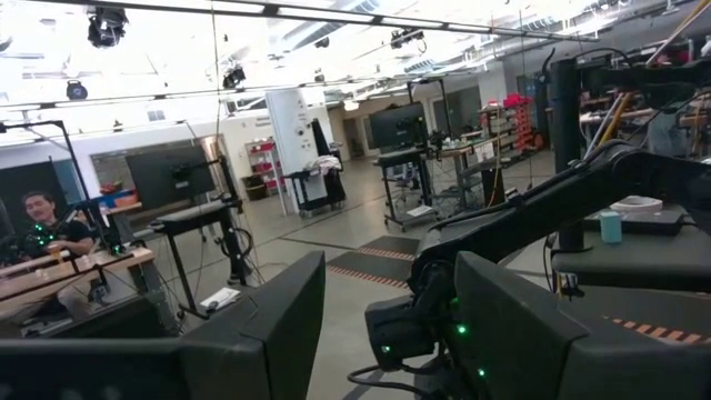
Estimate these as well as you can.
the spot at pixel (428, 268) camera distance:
35.0 cm
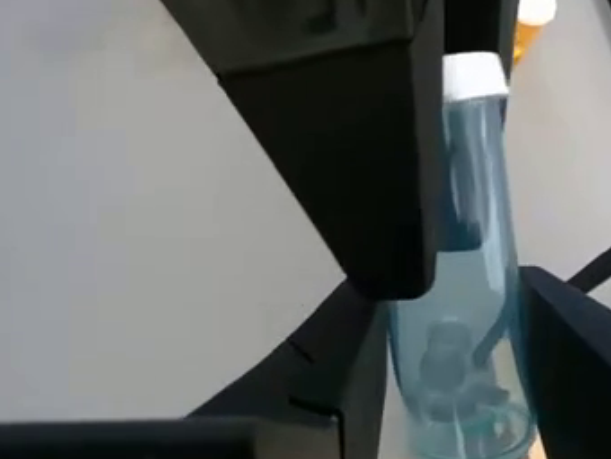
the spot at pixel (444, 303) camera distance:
8.5 cm
